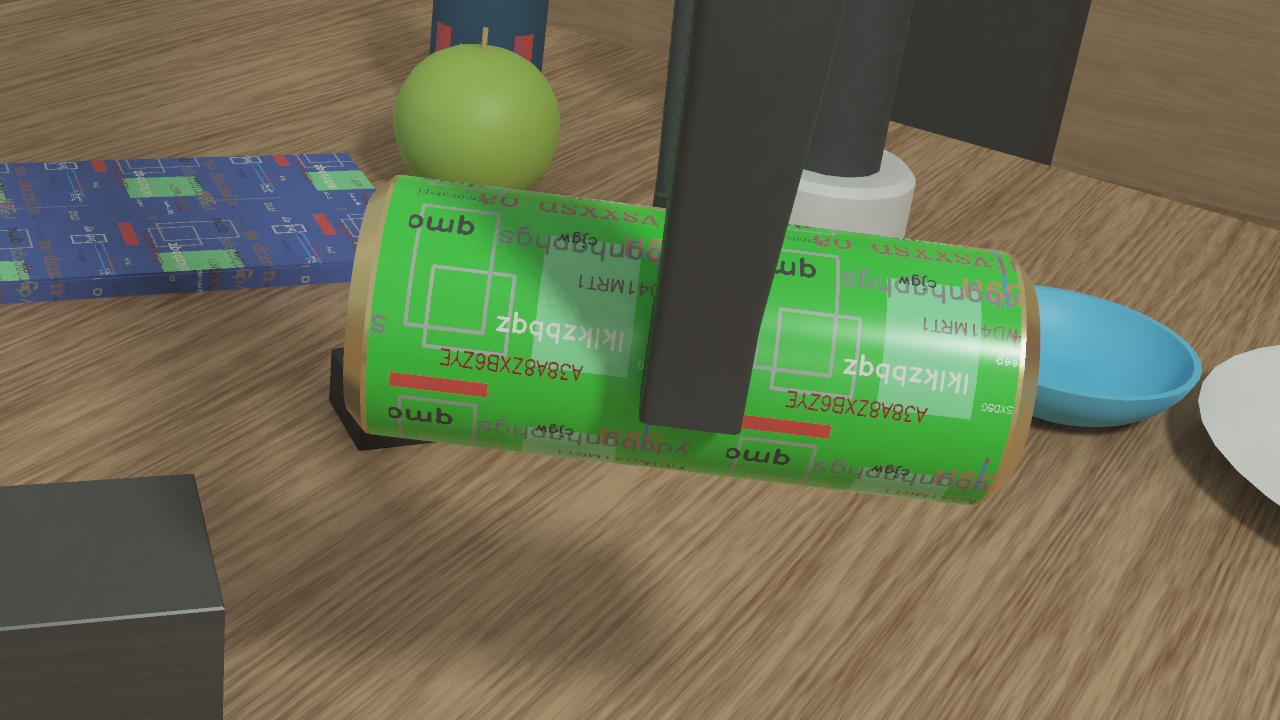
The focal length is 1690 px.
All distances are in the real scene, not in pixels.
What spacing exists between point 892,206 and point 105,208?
0.350 metres

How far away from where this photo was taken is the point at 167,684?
39.2cm

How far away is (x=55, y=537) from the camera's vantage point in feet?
1.324

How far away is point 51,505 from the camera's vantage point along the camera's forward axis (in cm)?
41.5

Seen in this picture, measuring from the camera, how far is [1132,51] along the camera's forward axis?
3232 millimetres

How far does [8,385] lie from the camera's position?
1.923ft

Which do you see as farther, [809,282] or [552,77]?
[552,77]

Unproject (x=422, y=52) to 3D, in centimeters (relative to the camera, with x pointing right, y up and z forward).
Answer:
(-12.8, 18.1, 99.4)

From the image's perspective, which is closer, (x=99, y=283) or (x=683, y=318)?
(x=683, y=318)

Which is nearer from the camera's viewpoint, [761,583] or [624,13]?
[761,583]

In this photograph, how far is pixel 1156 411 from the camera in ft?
2.106

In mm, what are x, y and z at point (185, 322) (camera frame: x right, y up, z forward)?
(-174, 14, 646)

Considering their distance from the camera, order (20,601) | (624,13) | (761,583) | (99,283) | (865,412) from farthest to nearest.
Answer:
(624,13) → (99,283) → (761,583) → (20,601) → (865,412)

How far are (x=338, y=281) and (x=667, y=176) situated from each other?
1.168ft

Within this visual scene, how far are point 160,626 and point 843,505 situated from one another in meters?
0.270

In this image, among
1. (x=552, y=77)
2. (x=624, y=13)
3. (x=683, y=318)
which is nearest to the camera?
(x=683, y=318)

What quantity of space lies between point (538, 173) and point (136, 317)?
0.684 ft

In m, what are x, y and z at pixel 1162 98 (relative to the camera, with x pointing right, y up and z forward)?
(1.003, 0.502, 3.244)

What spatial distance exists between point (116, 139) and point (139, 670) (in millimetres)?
475

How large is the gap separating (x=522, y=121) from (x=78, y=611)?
416mm

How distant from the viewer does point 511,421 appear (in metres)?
0.329

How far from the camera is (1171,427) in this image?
673mm

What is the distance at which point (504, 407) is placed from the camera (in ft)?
1.070
